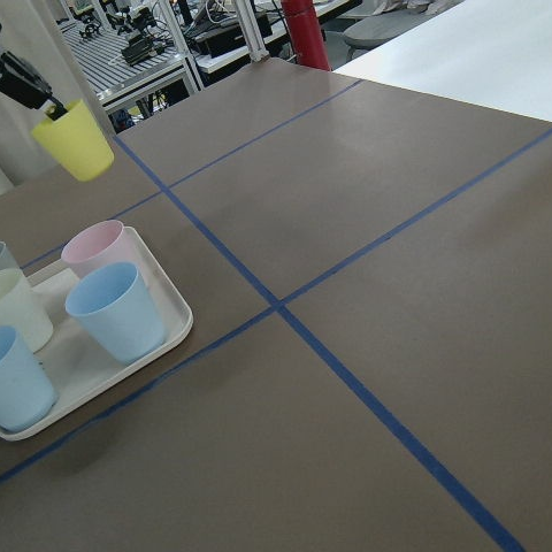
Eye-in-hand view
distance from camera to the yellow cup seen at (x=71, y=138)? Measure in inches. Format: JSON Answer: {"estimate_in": 25.3}
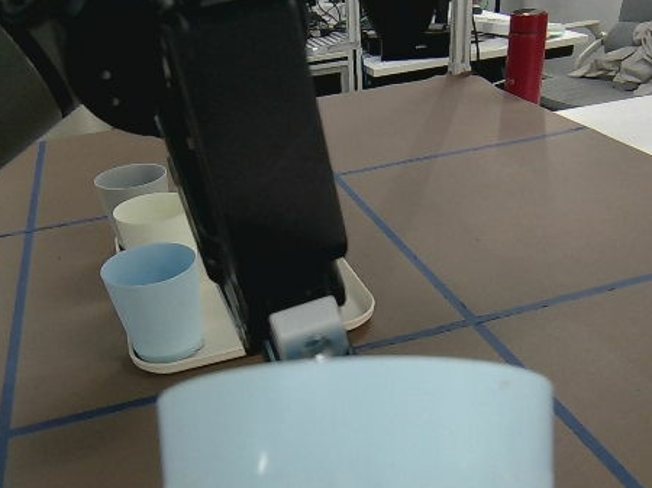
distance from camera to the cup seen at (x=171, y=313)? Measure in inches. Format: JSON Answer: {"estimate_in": 21.2}
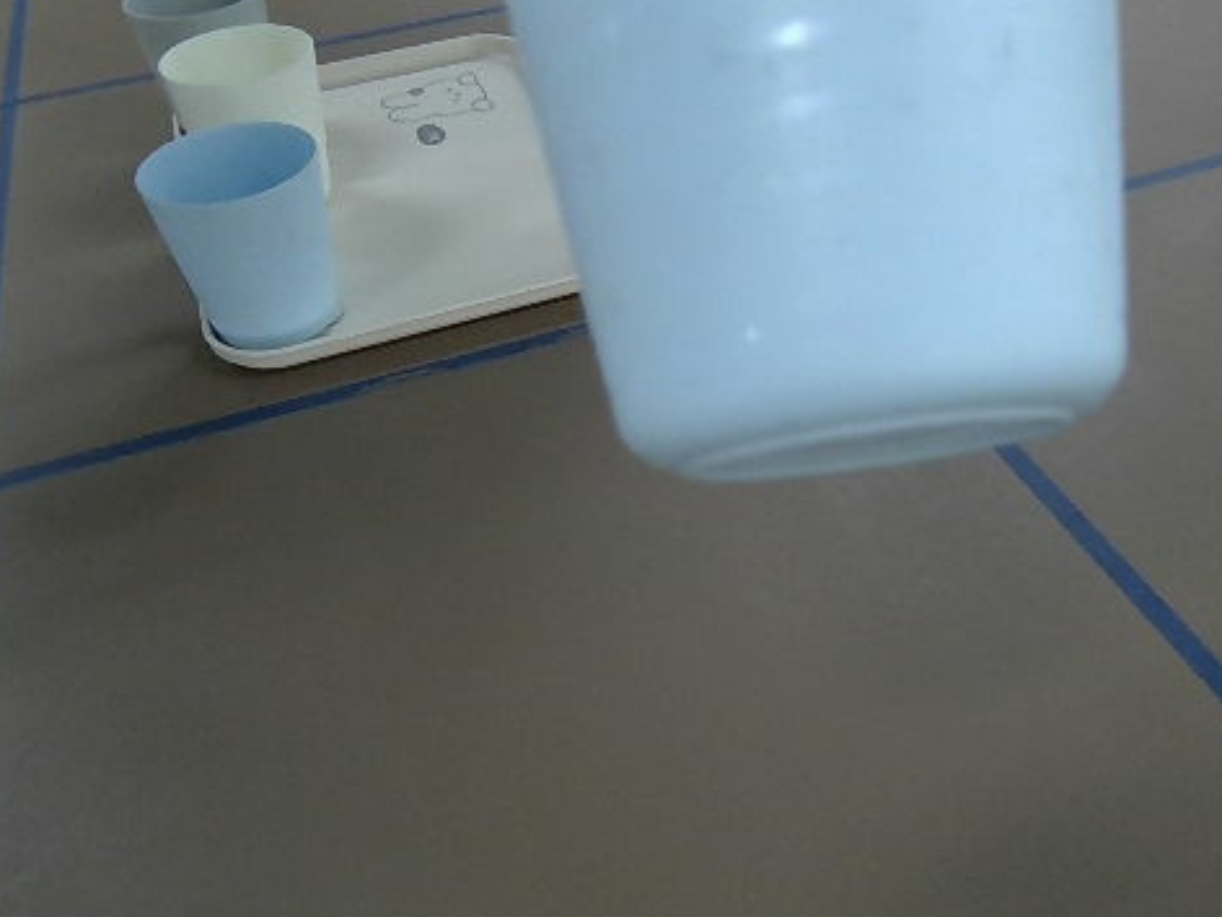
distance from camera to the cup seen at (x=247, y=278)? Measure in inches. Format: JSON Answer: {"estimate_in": 20.4}
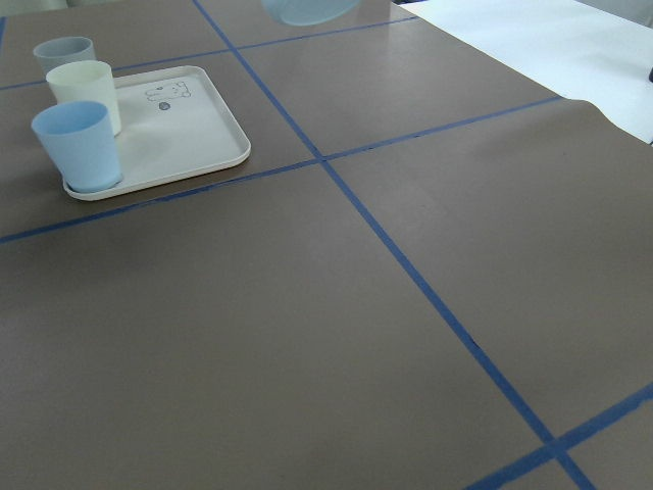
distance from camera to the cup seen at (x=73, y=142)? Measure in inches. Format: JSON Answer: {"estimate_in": 19.1}
